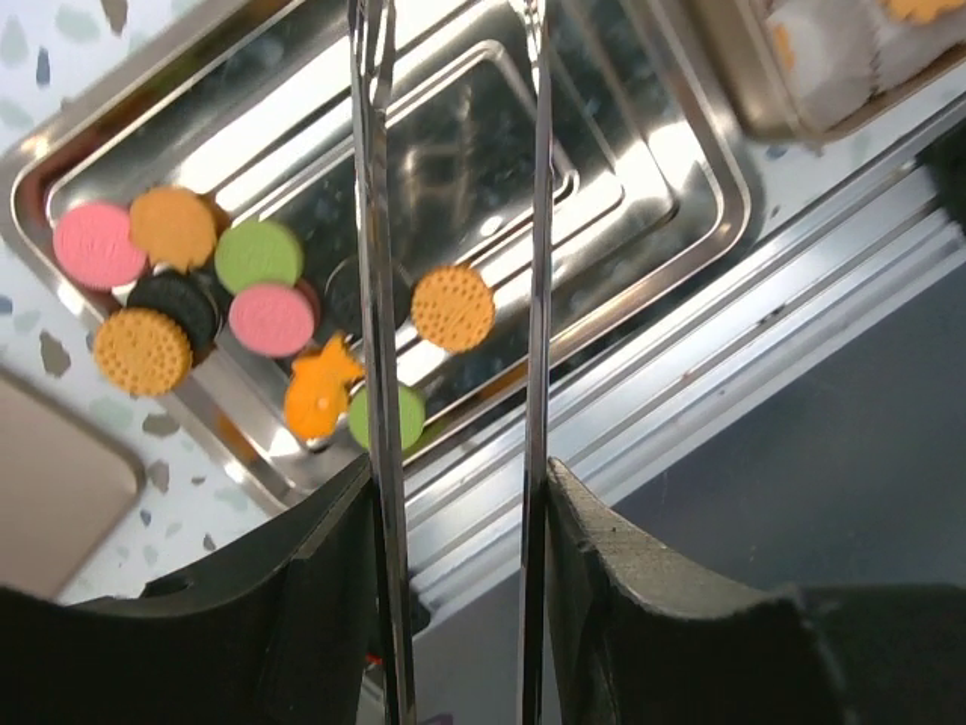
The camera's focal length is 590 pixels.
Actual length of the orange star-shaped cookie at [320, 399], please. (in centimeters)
Approximately 6.4 cm.
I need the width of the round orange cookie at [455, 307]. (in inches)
Roughly 1.8 in.
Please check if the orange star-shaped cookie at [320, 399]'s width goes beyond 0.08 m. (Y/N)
N
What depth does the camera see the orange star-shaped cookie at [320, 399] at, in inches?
It's about 13.2 in away.
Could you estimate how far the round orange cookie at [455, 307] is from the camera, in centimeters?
The round orange cookie at [455, 307] sits about 32.8 cm away.
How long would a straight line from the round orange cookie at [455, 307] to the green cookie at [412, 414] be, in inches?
Looks like 2.7 in.
